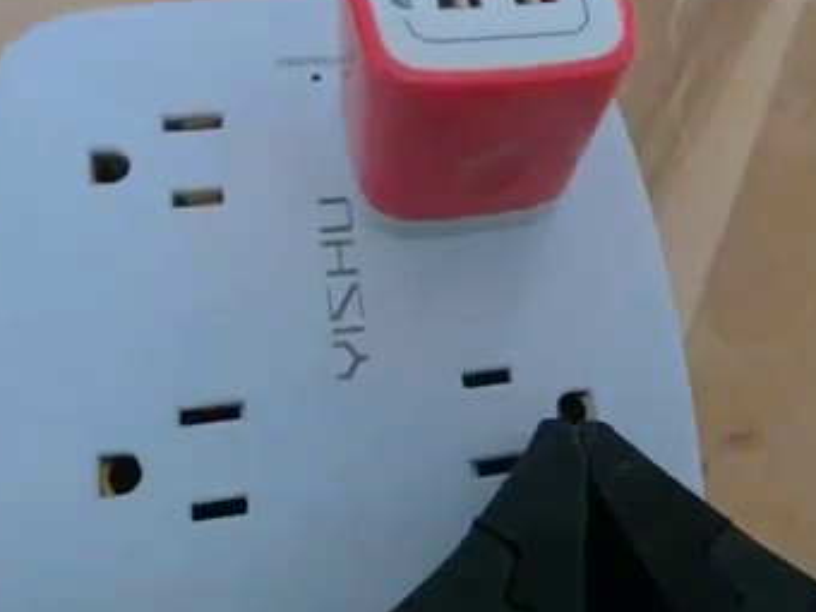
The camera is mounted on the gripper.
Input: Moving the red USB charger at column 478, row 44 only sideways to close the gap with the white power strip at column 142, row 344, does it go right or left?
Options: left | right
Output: left
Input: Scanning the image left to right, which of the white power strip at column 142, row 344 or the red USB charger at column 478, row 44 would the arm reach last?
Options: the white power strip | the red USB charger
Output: the red USB charger
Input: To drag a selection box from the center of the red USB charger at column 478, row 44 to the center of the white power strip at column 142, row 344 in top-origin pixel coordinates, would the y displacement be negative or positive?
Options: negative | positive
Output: positive
